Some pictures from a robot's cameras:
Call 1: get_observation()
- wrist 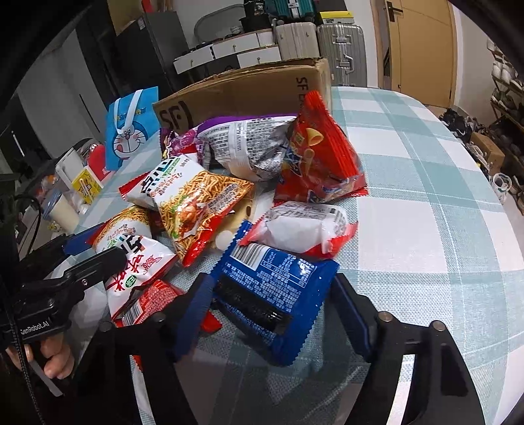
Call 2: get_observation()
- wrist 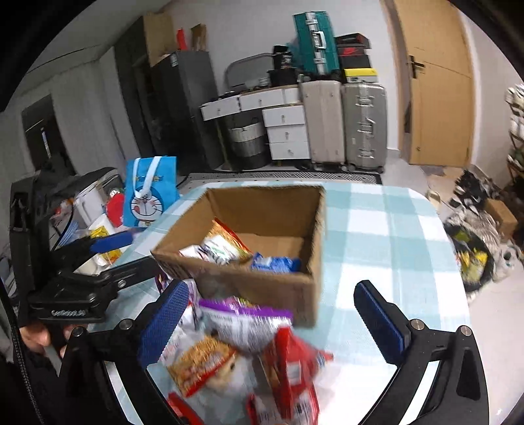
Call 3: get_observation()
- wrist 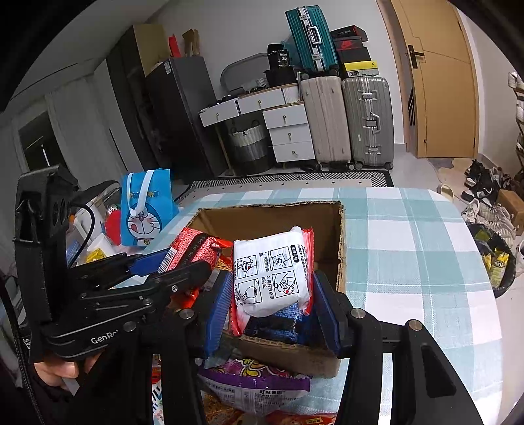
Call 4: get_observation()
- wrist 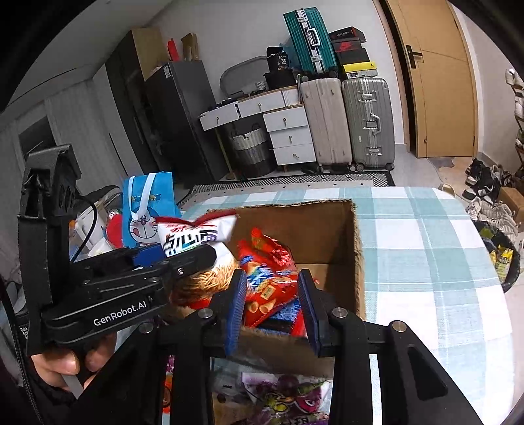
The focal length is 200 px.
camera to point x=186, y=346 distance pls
around 0.058 m
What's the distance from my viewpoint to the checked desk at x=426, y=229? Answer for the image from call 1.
around 0.149 m
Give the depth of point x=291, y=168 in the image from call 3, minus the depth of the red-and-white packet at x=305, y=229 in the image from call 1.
1.968 m
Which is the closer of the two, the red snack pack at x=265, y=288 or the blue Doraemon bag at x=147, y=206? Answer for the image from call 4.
the red snack pack
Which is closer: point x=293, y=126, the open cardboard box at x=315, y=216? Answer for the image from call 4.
the open cardboard box at x=315, y=216
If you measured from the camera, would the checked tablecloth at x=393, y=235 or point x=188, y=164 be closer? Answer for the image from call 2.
the checked tablecloth at x=393, y=235
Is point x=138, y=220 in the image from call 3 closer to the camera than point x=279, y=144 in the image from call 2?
yep
